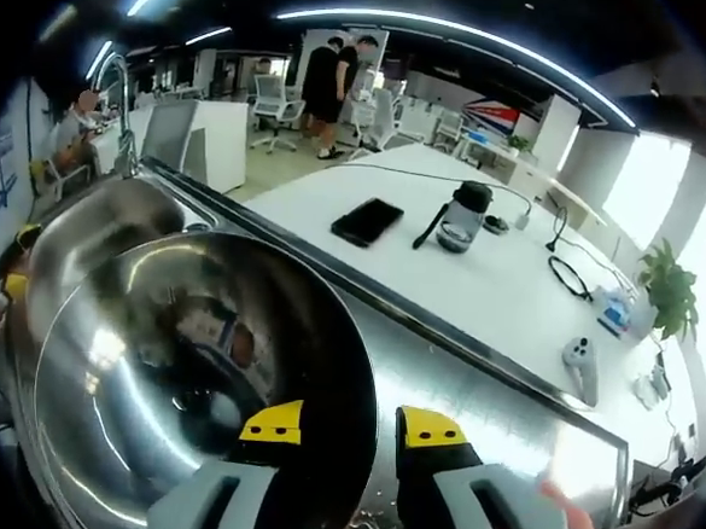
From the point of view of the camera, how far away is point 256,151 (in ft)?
8.947

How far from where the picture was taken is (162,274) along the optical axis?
0.130 meters

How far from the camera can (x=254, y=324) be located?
0.143 m

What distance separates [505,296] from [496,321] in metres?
0.078

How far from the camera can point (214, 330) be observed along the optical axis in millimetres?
144

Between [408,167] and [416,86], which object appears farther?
[416,86]

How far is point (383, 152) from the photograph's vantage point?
862 mm

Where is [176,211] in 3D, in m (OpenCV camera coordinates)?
(-0.293, -0.093, 0.346)

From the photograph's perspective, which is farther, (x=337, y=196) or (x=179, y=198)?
(x=337, y=196)

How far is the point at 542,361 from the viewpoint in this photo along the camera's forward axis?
0.939 feet

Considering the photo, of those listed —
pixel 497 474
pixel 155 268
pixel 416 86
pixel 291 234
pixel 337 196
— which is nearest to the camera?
pixel 497 474

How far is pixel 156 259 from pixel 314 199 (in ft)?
1.263

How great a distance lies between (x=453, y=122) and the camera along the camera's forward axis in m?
3.928

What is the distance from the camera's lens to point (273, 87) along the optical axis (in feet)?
7.403

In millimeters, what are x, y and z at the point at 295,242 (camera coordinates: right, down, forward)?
(-68, -27, 294)

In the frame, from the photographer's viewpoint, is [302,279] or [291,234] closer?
[302,279]

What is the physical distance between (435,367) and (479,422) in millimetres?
68

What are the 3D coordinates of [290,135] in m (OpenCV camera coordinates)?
(-0.922, -1.901, 3.342)

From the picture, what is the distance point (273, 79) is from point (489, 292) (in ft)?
9.794

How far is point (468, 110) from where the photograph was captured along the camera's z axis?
13.461 feet

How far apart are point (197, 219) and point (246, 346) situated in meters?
0.267

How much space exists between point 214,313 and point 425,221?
45.8cm

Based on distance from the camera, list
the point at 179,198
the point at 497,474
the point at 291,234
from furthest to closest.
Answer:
1. the point at 179,198
2. the point at 291,234
3. the point at 497,474
